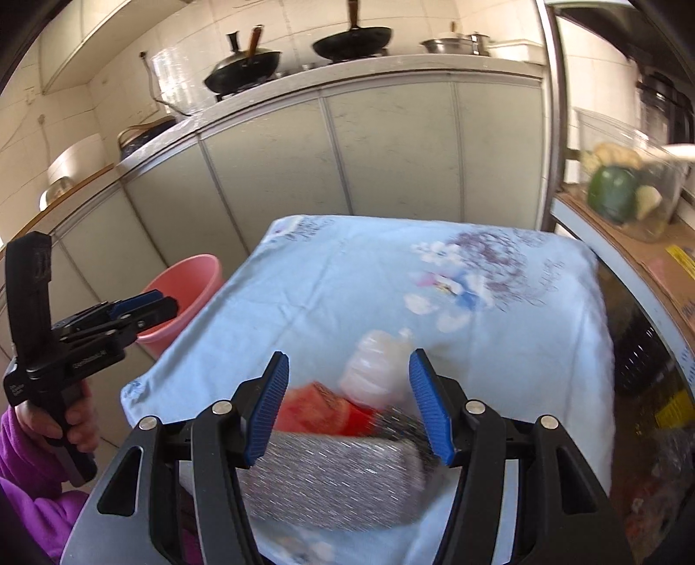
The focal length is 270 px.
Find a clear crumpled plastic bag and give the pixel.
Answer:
(378,370)

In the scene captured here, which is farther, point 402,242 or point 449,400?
point 402,242

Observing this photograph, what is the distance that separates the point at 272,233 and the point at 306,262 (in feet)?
0.45

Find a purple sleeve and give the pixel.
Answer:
[31, 456]

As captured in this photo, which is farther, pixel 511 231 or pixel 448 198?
pixel 448 198

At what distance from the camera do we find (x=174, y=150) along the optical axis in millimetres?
644

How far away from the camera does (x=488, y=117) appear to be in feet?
2.13

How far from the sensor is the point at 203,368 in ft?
0.90

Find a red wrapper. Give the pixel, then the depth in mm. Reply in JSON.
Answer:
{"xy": [322, 411], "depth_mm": 183}

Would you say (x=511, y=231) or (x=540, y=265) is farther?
(x=511, y=231)

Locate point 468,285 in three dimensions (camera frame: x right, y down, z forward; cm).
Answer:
(14.0, -0.2, 29.0)

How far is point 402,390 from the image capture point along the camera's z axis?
0.19 metres

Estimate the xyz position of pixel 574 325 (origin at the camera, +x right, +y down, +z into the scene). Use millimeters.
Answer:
(237, 40, 203)

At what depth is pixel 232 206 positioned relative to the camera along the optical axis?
0.81 m

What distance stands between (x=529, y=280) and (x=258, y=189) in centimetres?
78.2

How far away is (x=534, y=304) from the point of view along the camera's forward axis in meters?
0.24

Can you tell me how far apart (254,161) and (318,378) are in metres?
0.71

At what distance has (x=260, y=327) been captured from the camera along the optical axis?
311mm

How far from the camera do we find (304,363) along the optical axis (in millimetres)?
260

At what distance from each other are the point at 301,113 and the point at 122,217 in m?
0.72

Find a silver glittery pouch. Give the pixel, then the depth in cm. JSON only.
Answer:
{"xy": [335, 474], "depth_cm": 12.5}
